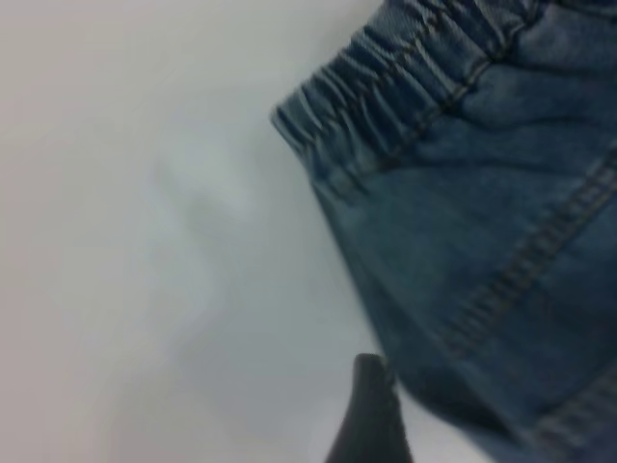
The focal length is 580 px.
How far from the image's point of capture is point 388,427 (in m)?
0.10

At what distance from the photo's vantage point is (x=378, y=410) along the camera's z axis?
0.10 metres

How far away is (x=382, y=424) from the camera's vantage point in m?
0.10

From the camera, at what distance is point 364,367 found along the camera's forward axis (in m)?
0.12
